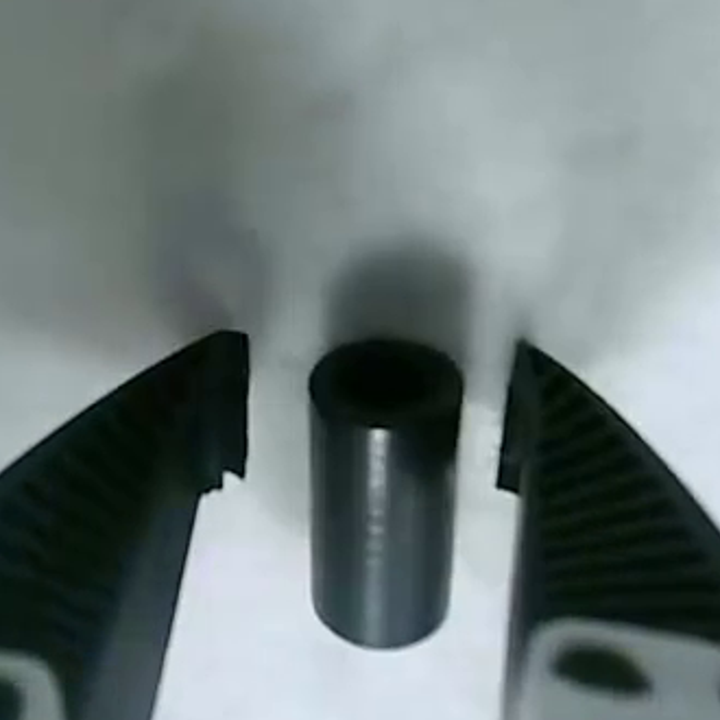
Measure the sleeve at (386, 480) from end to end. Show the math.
Real span ≈ 4.3 cm
Edges: (386, 339), (386, 649)
Apparent span = 649 - 339 = 310 px
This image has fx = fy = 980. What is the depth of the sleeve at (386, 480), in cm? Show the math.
Depth = focal length · real span / apparent span = 980 · 4.3 / 310 = 13.6 cm
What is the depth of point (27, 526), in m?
0.096
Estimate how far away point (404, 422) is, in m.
0.124
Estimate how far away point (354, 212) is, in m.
0.138
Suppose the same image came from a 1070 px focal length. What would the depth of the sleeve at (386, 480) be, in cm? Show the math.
Depth = focal length · real span / apparent span = 1070 · 4.3 / 310 = 14.8 cm
